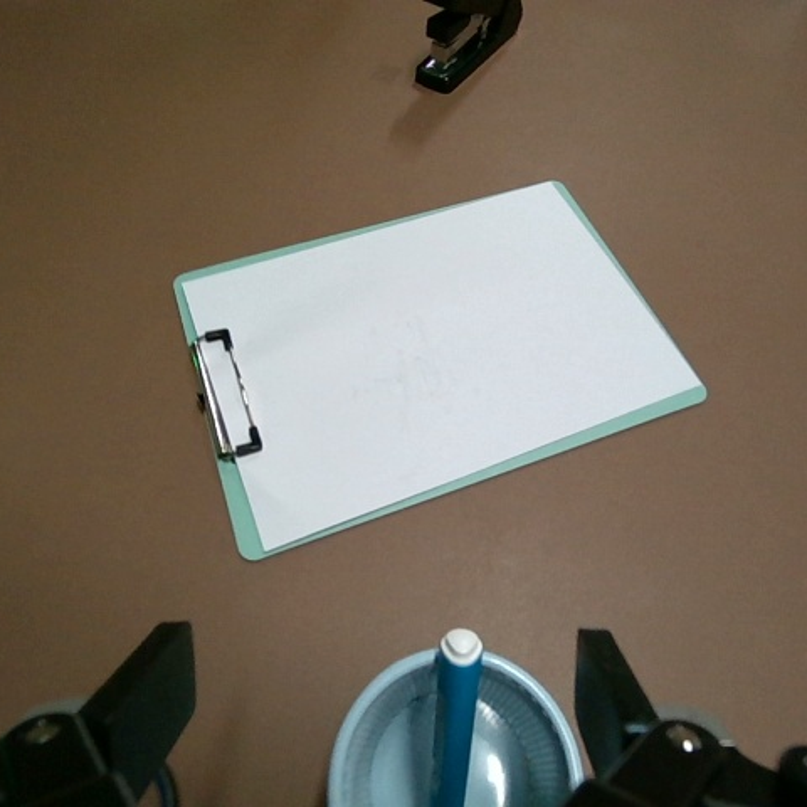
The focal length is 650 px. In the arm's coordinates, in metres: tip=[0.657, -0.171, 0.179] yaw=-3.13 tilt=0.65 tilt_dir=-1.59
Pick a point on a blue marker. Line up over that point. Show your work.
Blue marker: at (456, 715)
Spot straight below the gripper: (401, 693)
Gap right in the picture ≈ 0.020 m
Gap up in the picture ≈ -0.009 m
Picture right, in the arm's axes = (cos(yaw), sin(yaw)) = (cos(-3.13), sin(-3.13)) = (-1.000, -0.012)
Picture up, in the arm's axes = (-sin(yaw), cos(yaw)) = (0.012, -1.000)
Move = gap right × picture right + gap up × picture up = 0.020 × (-1.000, -0.012) + (-0.009) × (0.012, -1.000) = (-0.020, 0.009) m
Goal = tip + move = (0.657, -0.171) + (-0.020, 0.009) = (0.637, -0.162) m
Length of the move = √((-0.020)² + 0.009²) = 0.022 m
Lined up before moving (within 0.02 m)? 0.022 ≥ 0.02, so no
